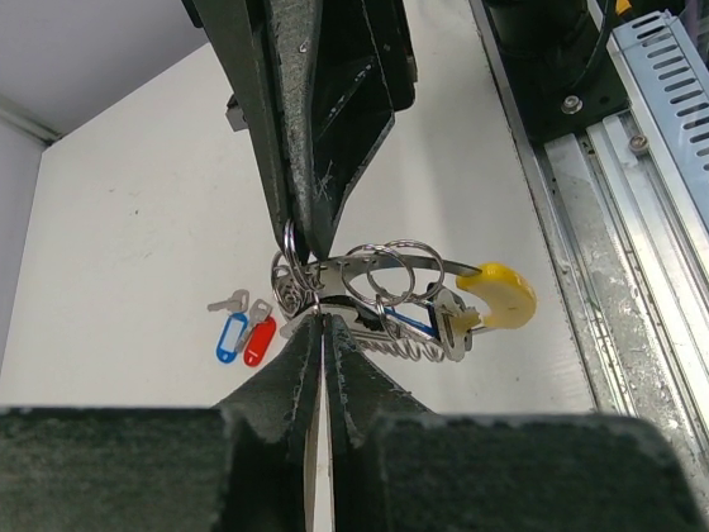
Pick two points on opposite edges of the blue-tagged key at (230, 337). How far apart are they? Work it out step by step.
Actual span ≈ 4.7 cm
Edges: (223, 361), (239, 313)
Apparent span = √((239 - 223)² + (361 - 313)²) = 51 px
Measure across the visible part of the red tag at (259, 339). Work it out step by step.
Actual span ≈ 4.8 cm
Edges: (248, 365), (270, 317)
Apparent span = √((270 - 248)² + (365 - 317)²) = 53 px
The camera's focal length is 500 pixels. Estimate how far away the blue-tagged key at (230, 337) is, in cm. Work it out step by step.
Depth = focal length · actual span / apparent span = 500 · 4.7 / 51 = 46.1 cm
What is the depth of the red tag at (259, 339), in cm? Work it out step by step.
Depth = focal length · actual span / apparent span = 500 · 4.8 / 53 = 45.3 cm
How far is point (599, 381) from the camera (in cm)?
30.4
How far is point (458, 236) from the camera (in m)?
0.38
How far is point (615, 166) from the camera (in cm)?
34.3
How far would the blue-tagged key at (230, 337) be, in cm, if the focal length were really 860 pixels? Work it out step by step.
Depth = focal length · actual span / apparent span = 860 · 4.7 / 51 = 79.3 cm
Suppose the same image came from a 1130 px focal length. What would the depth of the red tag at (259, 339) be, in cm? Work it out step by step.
Depth = focal length · actual span / apparent span = 1130 · 4.8 / 53 = 102.3 cm
